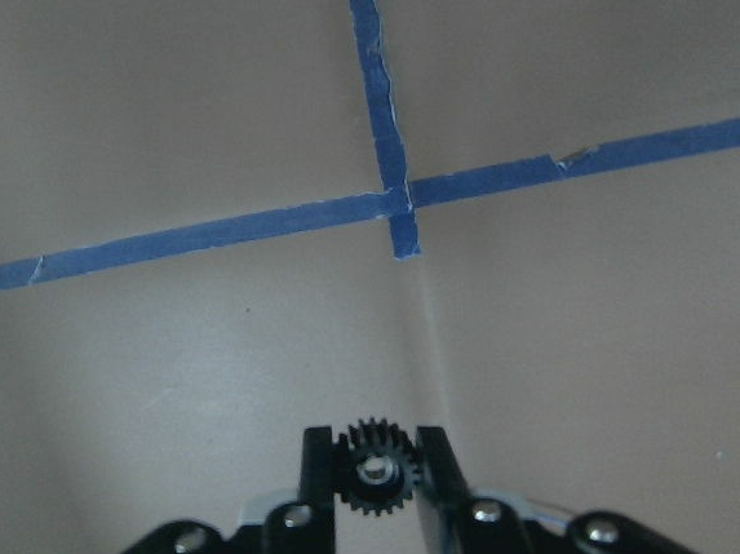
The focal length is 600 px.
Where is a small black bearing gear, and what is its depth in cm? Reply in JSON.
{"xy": [376, 457], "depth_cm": 14.7}
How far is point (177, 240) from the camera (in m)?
0.222
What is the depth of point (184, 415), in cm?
24.0
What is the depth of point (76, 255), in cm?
22.5
